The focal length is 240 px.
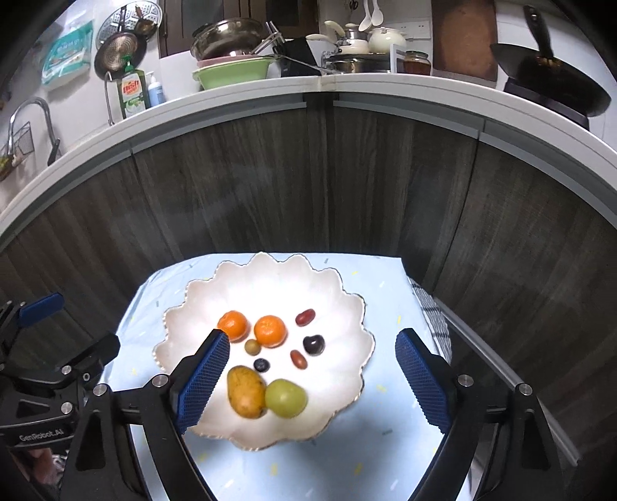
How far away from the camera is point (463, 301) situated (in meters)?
0.36

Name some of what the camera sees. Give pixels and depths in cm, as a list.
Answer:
- blue cloth [370,436]: 22.4 cm
- white scalloped plate [339,301]: 32.6 cm
- yellow mango [246,391]: 23.9 cm
- dark plum [313,344]: 30.2 cm
- blueberry [261,365]: 29.0 cm
- green fruit [285,398]: 22.9 cm

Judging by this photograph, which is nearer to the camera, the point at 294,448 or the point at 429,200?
the point at 294,448

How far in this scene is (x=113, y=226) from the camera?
0.38 meters

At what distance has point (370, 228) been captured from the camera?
54.2 cm

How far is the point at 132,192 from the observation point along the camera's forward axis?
0.37 metres

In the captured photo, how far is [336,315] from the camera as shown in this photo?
0.33 meters

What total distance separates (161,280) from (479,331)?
639mm

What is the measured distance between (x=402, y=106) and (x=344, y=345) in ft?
1.25

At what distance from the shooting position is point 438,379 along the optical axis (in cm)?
7.0

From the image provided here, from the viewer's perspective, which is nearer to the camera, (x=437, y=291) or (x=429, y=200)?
(x=429, y=200)

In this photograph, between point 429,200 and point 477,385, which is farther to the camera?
point 429,200

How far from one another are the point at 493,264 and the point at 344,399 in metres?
0.29

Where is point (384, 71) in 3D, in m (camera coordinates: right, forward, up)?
(0.277, 0.655, 0.745)

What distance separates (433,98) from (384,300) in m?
0.32

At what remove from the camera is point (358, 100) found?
1.253 ft

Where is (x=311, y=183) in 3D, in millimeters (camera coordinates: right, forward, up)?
(-1, 602, 217)

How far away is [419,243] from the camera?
418 millimetres
